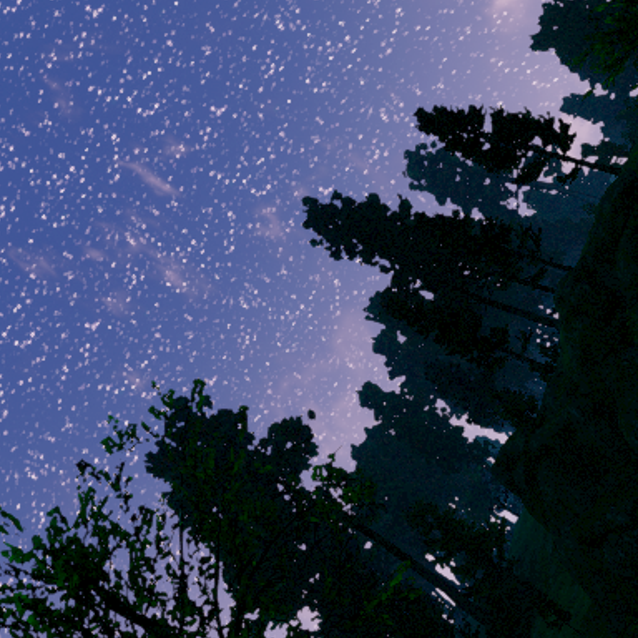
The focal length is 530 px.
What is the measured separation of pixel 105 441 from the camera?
48.7 feet

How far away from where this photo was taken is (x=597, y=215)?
35.0 m

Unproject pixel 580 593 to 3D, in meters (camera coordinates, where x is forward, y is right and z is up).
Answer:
(45.65, 22.60, -24.04)

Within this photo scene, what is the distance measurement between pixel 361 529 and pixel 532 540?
21407 millimetres

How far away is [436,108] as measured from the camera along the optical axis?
44368 mm

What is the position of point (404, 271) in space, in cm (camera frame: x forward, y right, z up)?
(6908, 1073, 571)

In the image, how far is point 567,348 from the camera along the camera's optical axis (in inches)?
1544

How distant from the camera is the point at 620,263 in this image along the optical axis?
104 feet

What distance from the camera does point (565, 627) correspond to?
4308 centimetres

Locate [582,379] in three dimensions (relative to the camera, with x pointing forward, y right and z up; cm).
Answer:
(3643, 1762, -426)

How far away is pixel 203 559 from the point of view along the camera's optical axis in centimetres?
1444

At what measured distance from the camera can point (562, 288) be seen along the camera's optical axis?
120ft

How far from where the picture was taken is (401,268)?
70802 mm
